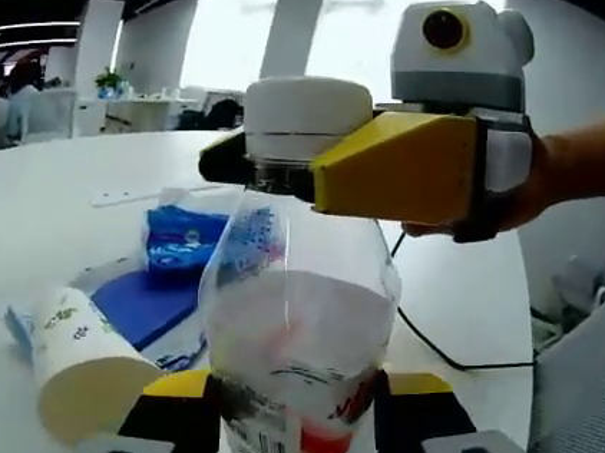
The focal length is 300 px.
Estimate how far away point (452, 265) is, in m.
0.448
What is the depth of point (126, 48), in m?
4.742
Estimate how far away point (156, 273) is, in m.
0.262
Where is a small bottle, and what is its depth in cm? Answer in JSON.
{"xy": [301, 288], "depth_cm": 7.1}
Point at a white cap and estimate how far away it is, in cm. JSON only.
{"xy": [297, 116], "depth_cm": 6.0}
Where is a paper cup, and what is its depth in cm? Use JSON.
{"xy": [91, 374], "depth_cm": 10.9}
